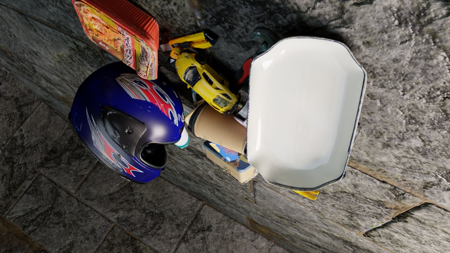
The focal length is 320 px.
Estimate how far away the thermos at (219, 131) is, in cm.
70.6
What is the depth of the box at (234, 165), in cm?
91.7
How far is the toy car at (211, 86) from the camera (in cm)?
63.9
